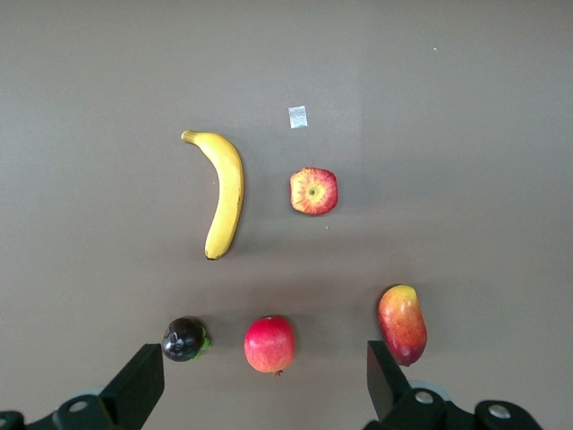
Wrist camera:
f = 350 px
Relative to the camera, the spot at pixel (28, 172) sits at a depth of 0.521 metres.
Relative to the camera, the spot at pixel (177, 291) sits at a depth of 0.545 metres.
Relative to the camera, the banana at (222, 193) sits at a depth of 0.489 metres.
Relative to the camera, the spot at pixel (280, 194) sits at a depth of 0.520 metres.
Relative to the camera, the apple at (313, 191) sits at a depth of 0.455 metres.
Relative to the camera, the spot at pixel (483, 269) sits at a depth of 0.530 metres.
